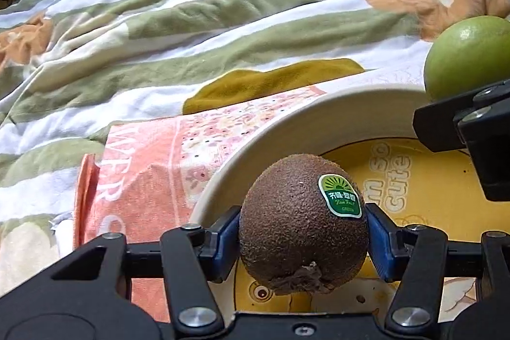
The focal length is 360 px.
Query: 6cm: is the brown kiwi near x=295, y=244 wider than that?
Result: no
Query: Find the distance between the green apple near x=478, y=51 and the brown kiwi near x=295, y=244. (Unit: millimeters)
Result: About 91mm apart.
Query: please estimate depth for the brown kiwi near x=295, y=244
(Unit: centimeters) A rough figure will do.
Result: The camera is 11cm from the brown kiwi near x=295, y=244.
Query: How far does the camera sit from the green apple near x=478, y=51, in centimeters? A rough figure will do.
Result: Depth: 11cm.
